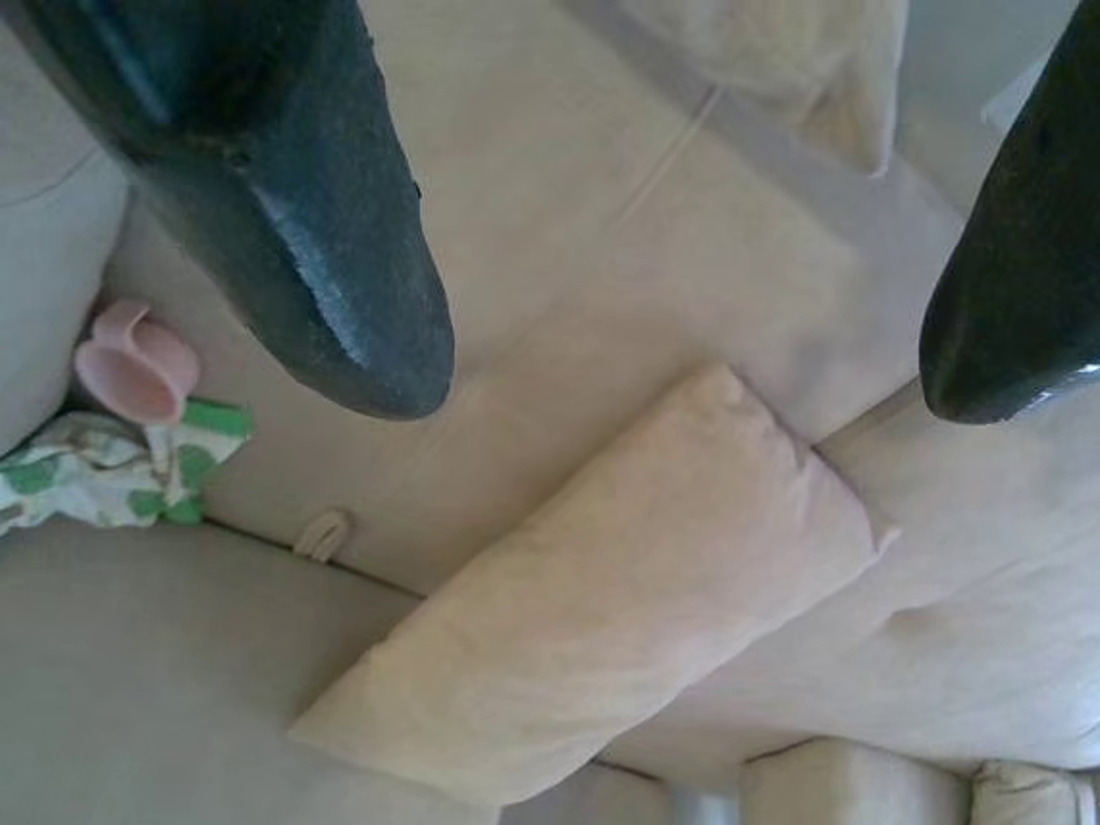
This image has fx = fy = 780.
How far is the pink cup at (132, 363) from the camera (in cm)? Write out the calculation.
True span ≈ 9.4 cm
Edges: (94, 325), (181, 412)
Span in pixels = sqrt((181 - 94)^2 + (412 - 325)^2) = 123 px
Depth = focal length * true span / span in pixels = 780 * 9.4 / 123 = 59.6 cm
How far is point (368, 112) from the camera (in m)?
0.07
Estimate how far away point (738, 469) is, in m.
0.59
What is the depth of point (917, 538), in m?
0.74
